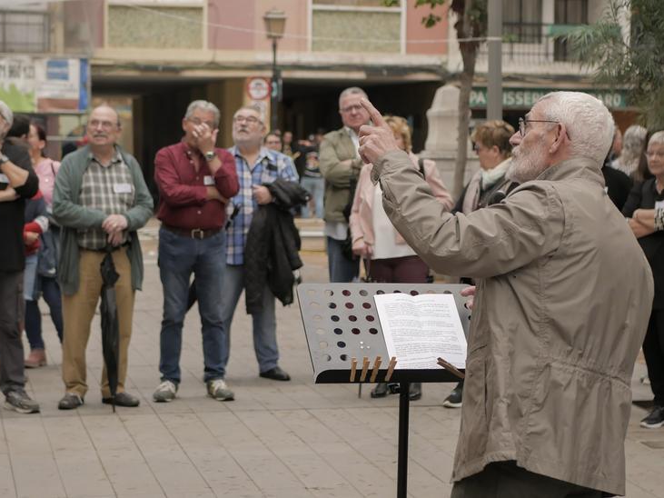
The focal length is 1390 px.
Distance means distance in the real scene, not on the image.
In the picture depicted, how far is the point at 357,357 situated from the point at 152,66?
26.7 m

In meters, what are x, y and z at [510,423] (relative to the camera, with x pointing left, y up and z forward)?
(-0.50, -0.49, 3.89)

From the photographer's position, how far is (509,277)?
12.9 ft

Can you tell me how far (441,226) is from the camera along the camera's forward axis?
3.81m

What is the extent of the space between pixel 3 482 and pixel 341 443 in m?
1.95

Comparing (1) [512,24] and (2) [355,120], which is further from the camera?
(1) [512,24]

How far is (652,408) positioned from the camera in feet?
28.1

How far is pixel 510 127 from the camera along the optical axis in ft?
29.2

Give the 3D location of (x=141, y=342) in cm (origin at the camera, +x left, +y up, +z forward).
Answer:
(166, -81, 1211)

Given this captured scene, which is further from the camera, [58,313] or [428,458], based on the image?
[58,313]

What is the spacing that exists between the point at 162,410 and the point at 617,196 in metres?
3.19

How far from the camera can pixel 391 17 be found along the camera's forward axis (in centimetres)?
3199

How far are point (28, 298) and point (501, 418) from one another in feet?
23.4

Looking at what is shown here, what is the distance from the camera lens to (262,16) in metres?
31.3

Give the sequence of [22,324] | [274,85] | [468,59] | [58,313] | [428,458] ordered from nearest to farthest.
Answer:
1. [428,458]
2. [22,324]
3. [58,313]
4. [468,59]
5. [274,85]

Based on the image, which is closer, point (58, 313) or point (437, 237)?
point (437, 237)

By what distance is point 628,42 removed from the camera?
8253 millimetres

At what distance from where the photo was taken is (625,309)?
13.1 feet

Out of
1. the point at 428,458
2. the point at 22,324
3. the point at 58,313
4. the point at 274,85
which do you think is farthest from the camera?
the point at 274,85

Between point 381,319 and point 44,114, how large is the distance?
75.9 feet

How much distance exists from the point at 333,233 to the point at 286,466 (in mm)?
3145

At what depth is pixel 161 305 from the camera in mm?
14875

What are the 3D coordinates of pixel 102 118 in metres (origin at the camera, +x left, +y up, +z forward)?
(1.46, 0.83, 8.82)
